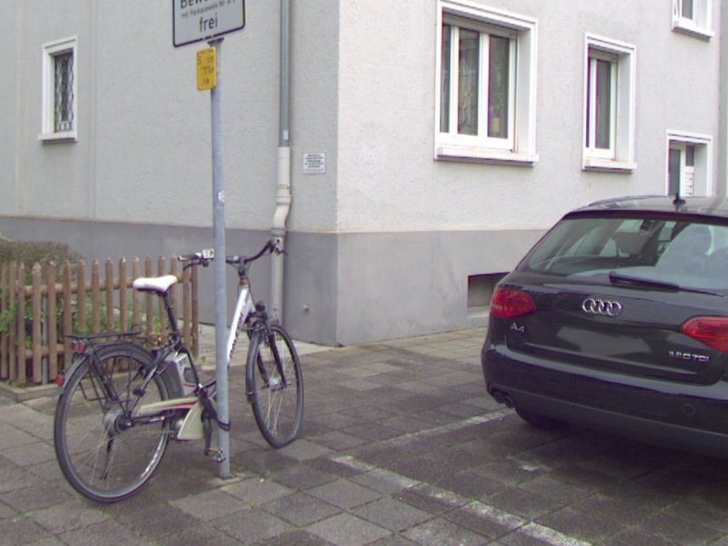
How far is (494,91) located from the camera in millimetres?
10465

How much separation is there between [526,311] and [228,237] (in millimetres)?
4584

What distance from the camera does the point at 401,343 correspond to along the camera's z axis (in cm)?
835

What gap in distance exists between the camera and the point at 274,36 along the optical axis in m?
8.48

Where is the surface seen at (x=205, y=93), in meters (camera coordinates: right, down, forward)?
(-1.70, -1.86, 9.26)

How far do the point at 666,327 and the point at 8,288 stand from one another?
413 cm

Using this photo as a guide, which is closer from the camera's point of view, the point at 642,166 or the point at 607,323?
the point at 607,323

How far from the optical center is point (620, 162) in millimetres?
11756

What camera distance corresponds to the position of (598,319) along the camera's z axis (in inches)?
186

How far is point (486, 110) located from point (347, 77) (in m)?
2.47

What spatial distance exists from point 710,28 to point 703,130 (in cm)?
144

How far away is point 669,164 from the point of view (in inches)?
518

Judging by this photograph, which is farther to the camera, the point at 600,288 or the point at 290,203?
the point at 290,203

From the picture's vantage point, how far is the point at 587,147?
11216mm

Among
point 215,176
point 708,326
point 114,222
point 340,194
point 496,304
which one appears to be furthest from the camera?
point 114,222

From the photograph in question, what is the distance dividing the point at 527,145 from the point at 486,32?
135 cm

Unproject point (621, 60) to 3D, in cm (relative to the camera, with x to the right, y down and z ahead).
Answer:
(342, -279, 1253)

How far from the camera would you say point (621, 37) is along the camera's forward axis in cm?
1177

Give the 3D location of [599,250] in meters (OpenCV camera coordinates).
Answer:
(1.46, -0.15, 5.93)

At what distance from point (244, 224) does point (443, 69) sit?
292 centimetres

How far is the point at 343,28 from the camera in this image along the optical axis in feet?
26.1

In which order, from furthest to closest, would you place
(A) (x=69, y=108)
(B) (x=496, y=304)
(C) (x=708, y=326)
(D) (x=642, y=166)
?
1. (D) (x=642, y=166)
2. (A) (x=69, y=108)
3. (B) (x=496, y=304)
4. (C) (x=708, y=326)

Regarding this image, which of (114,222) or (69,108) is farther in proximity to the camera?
(69,108)
